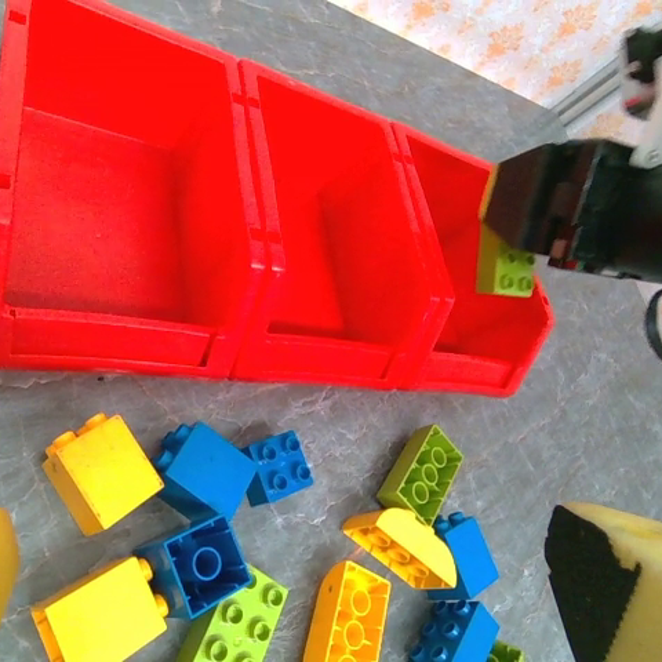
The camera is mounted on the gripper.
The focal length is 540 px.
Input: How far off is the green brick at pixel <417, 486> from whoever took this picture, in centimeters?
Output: Roughly 33.8 centimeters
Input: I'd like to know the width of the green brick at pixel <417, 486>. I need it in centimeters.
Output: Roughly 3.8 centimeters
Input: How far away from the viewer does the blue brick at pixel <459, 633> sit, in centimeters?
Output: Roughly 29.7 centimeters
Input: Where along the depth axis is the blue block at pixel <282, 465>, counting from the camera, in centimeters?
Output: Roughly 29.2 centimeters
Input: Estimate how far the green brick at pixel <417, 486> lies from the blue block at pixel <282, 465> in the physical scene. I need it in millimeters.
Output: Roughly 100 millimeters
